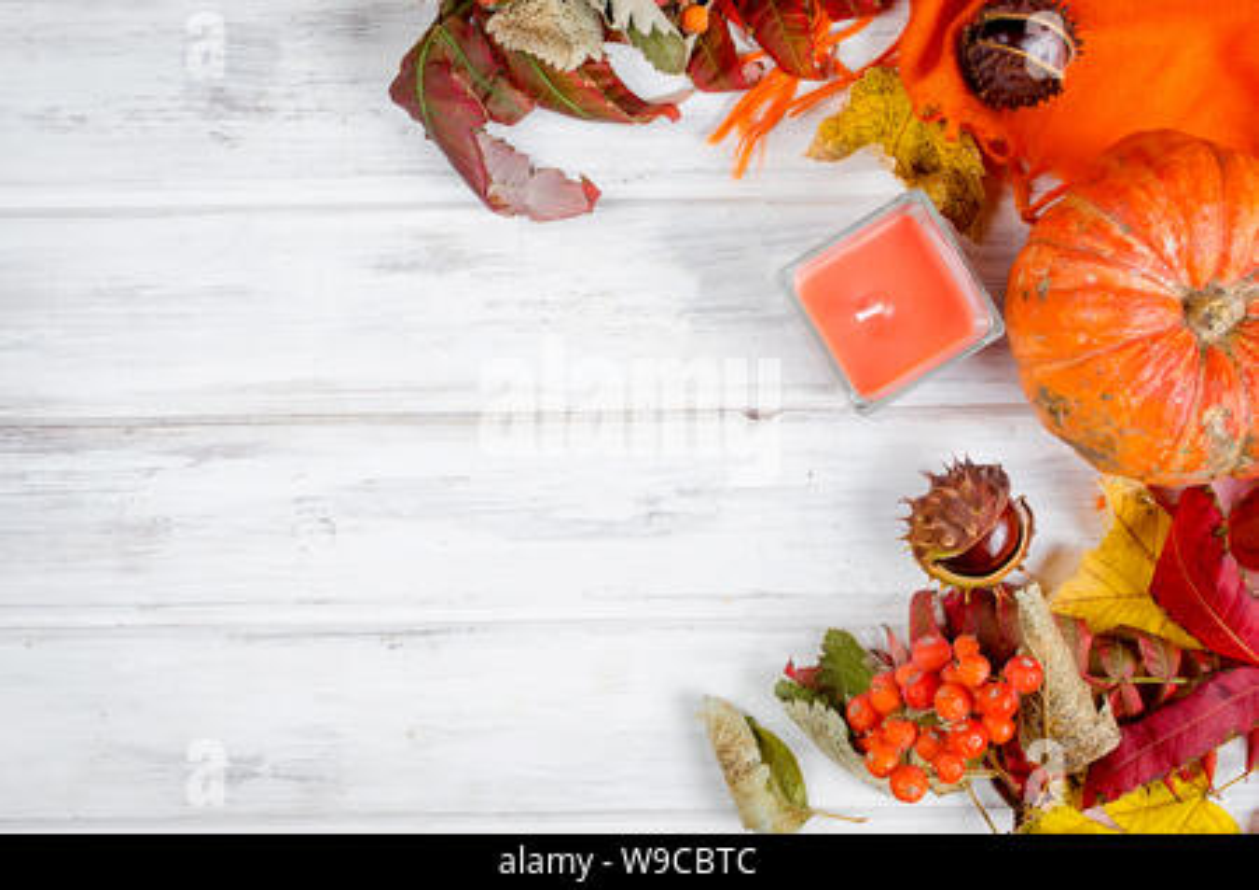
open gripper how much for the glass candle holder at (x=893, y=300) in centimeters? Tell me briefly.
It's about 7.6 centimeters across.
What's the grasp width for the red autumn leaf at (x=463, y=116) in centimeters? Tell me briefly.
Approximately 4.3 centimeters.
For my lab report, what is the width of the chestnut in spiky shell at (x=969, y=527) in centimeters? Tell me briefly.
Just about 5.4 centimeters.
